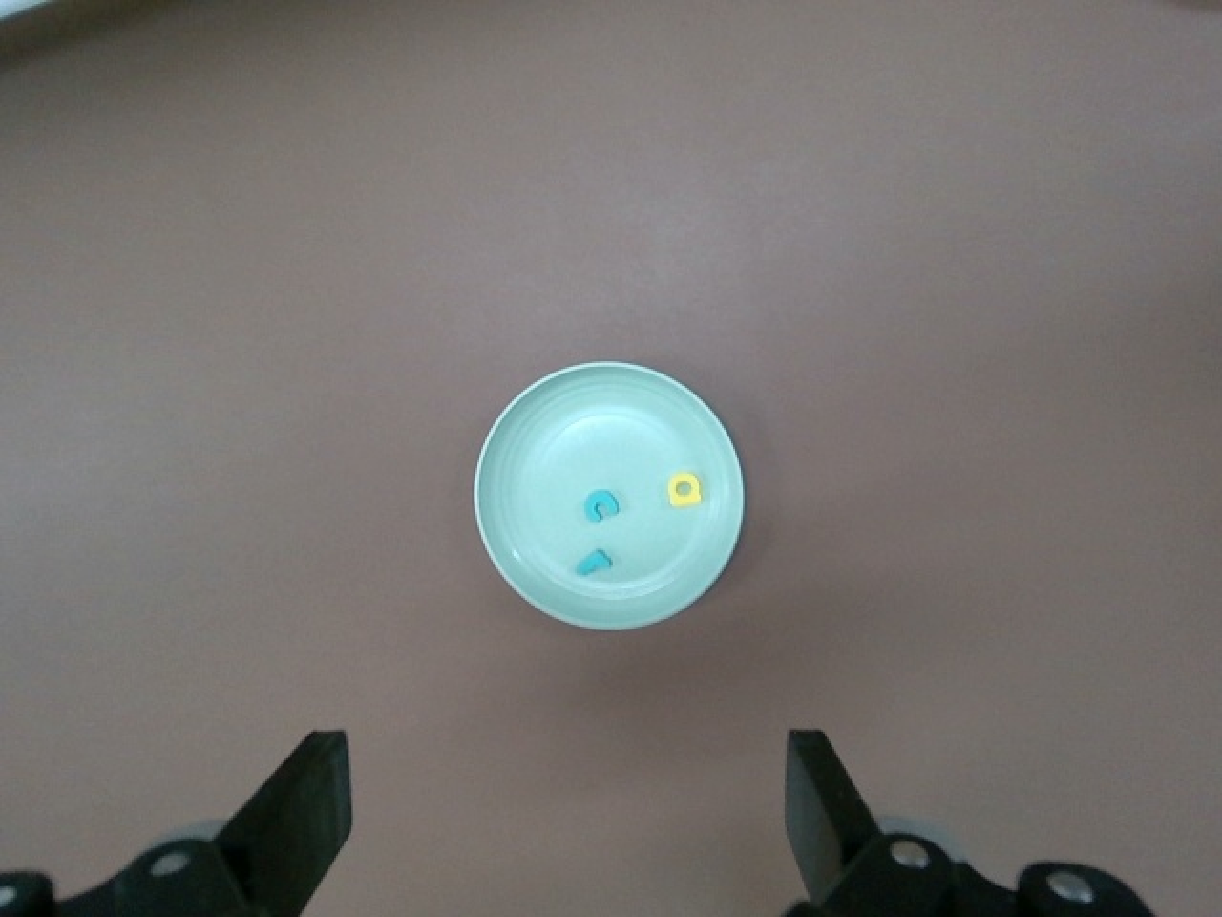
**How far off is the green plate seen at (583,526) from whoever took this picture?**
56.3 cm

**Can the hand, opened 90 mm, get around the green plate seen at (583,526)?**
nope

